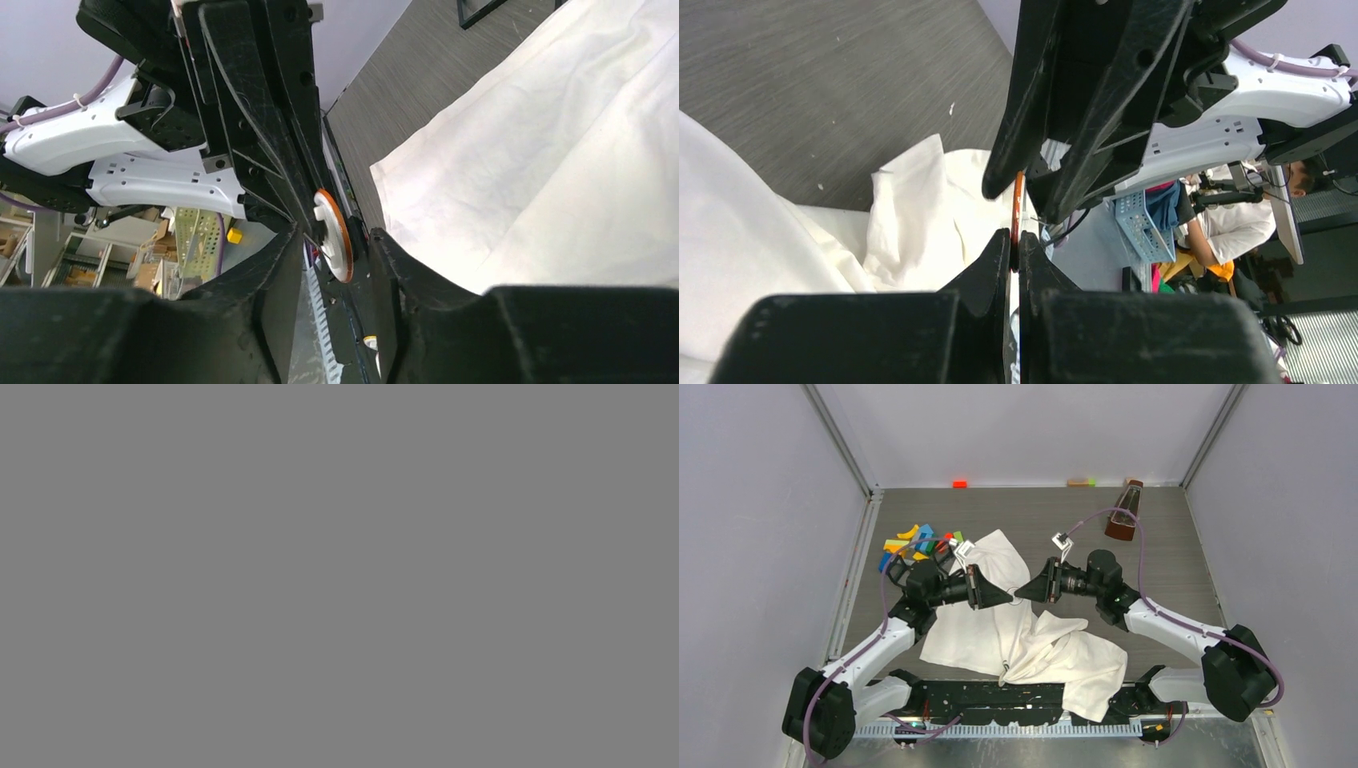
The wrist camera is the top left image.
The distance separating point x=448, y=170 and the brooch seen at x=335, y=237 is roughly 28.1 cm.
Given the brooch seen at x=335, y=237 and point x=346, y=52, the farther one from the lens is point x=346, y=52.
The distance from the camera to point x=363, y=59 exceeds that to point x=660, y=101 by 46.6 cm.
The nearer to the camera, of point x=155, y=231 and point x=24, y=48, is point x=24, y=48.
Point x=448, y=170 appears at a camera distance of 39.7 cm.
